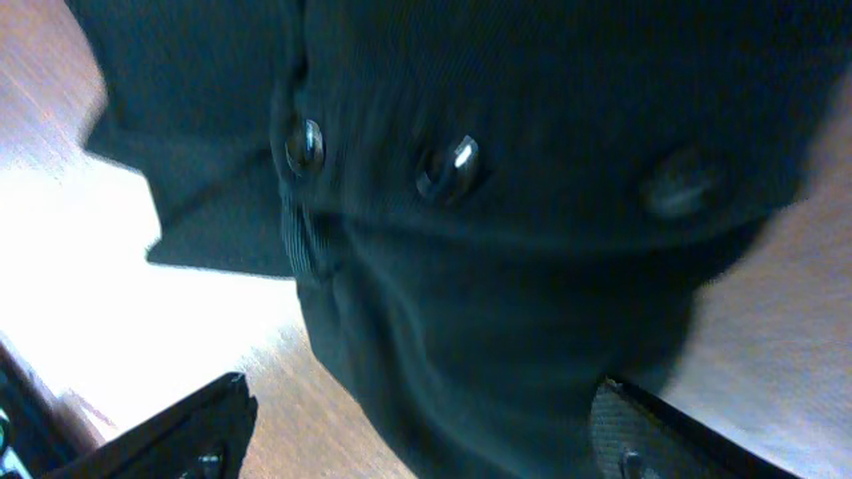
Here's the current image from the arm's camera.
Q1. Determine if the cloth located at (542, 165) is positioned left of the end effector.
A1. no

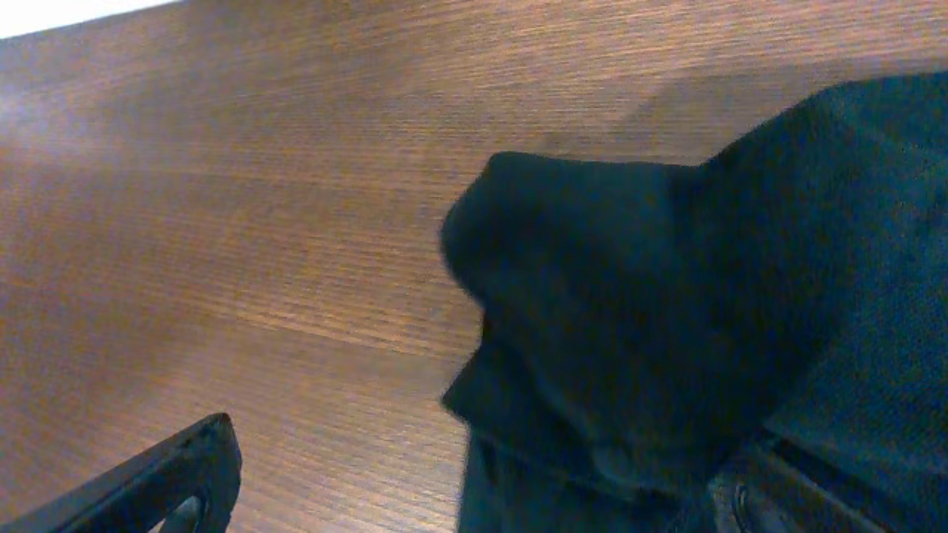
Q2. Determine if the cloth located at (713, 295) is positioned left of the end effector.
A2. no

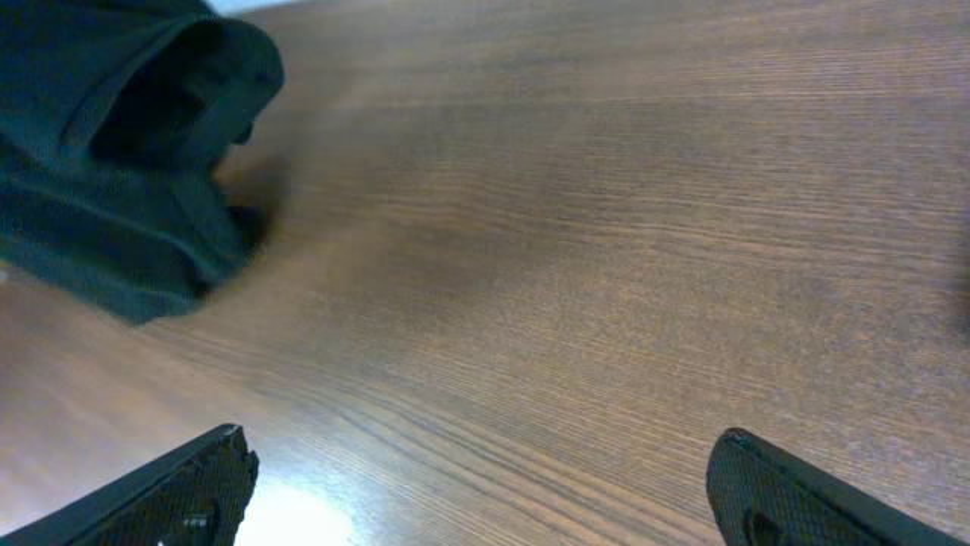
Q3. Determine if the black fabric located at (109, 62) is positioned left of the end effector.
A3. yes

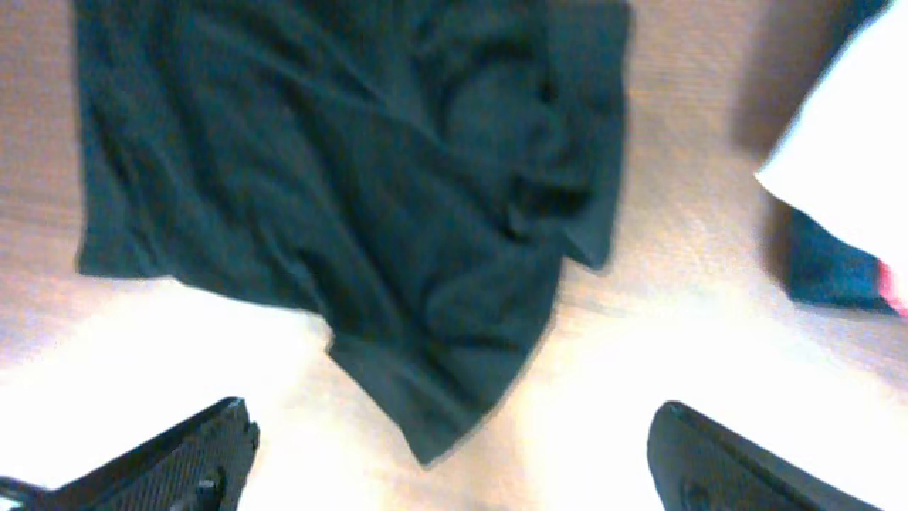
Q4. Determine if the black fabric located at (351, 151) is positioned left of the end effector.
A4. yes

